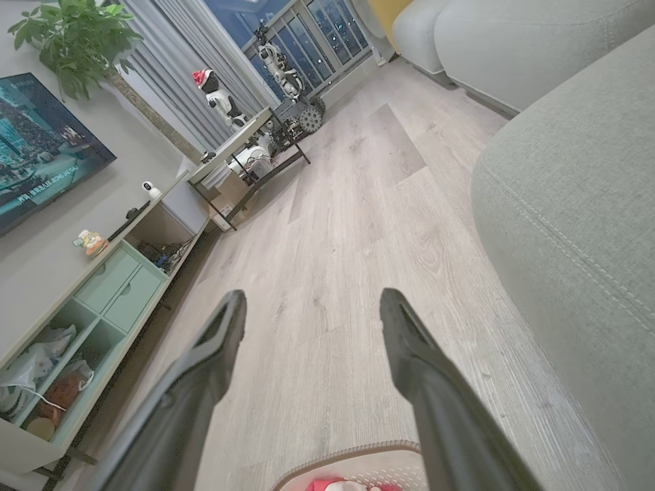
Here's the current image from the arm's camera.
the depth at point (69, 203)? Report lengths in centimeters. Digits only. 196.7
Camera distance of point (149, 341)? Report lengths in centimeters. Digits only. 183.8
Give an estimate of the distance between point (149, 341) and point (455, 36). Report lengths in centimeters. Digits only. 198.3
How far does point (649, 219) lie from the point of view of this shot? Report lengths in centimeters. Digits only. 23.7
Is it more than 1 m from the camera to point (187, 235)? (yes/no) Yes
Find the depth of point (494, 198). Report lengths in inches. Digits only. 15.0
